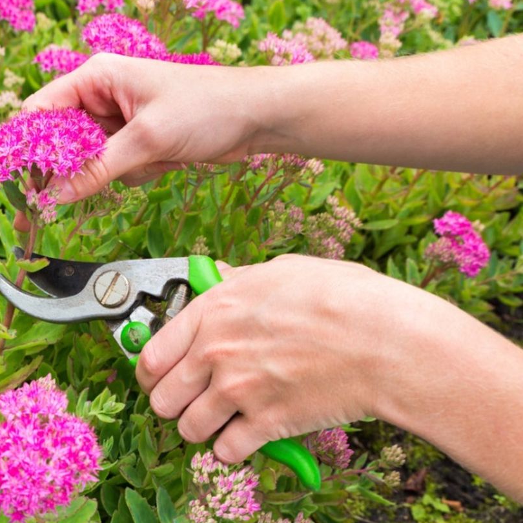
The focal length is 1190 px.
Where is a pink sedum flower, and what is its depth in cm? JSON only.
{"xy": [37, 454], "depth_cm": 55.0}
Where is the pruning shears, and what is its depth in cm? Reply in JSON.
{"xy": [133, 312], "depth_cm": 64.2}
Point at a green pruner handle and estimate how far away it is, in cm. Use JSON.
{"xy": [270, 449], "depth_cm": 61.3}
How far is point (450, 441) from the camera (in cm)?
56.0
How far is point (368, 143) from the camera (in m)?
0.712
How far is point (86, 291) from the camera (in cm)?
64.9
